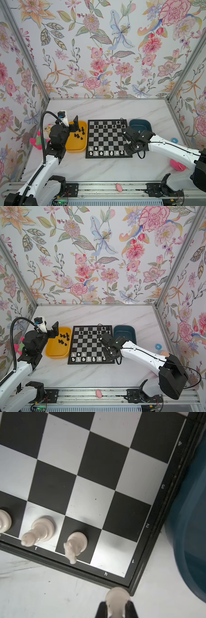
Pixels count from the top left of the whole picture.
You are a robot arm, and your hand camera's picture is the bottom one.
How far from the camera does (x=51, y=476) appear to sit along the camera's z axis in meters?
0.145

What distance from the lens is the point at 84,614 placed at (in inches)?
7.47

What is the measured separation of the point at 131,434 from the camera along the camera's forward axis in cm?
13.4

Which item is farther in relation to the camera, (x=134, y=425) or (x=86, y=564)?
(x=86, y=564)

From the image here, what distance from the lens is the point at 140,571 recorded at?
15.3 cm

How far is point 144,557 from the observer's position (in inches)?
5.87

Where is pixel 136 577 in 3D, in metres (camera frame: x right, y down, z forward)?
(0.033, 0.057, 0.154)

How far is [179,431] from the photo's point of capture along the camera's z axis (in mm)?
131

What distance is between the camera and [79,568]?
15.8 cm

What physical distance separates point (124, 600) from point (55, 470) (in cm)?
11.1

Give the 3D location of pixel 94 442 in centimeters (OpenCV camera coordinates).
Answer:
(-0.6, -5.7, 13.8)

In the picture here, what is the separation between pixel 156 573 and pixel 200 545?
0.055 m

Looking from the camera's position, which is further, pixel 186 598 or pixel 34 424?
pixel 186 598

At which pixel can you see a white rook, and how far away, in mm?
[116,614], 87 mm

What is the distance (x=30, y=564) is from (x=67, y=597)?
0.054m

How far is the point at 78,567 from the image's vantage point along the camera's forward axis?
15.8cm

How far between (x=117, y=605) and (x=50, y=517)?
0.094 meters

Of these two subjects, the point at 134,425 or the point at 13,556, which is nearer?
the point at 134,425
